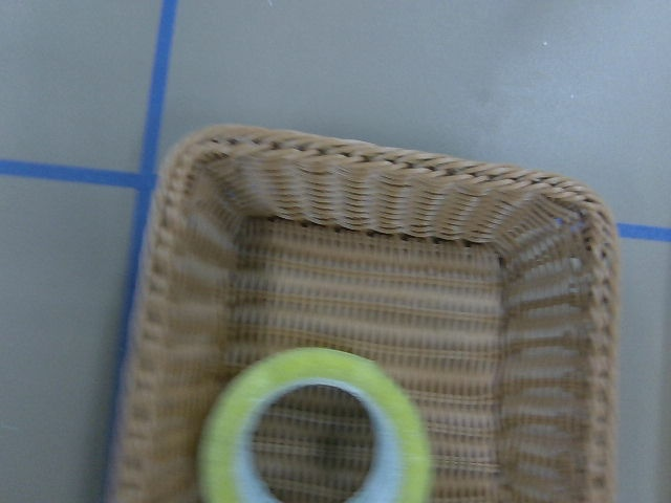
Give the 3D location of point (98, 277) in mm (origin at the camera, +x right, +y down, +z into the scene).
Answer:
(-149, 15, 305)

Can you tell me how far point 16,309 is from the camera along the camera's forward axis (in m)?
0.298

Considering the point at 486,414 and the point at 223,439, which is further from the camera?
the point at 486,414

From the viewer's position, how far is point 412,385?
304 mm

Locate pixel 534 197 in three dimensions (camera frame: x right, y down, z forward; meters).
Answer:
(0.111, -0.031, 0.273)

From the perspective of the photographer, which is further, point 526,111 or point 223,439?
point 526,111

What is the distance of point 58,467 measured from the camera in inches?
11.37

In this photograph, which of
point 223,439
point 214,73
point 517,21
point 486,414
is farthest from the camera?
point 517,21

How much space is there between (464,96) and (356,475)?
0.260 m

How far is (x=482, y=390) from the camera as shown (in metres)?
0.309

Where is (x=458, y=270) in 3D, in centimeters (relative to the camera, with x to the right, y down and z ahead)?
(8.0, 1.1, 31.7)

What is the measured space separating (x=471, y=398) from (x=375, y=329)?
74 millimetres

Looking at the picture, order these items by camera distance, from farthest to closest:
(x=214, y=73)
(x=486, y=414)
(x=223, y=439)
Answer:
(x=214, y=73) → (x=486, y=414) → (x=223, y=439)

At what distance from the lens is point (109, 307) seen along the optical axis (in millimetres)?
303

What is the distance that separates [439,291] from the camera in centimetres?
31.4

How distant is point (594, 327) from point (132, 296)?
270 mm

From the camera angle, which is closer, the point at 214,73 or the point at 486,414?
the point at 486,414

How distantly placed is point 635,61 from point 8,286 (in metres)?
0.458

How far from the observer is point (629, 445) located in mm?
321

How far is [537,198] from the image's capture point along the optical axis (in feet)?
0.899

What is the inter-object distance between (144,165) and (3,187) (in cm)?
8.8

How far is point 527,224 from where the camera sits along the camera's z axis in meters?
0.297

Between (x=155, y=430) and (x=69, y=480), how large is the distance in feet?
0.319
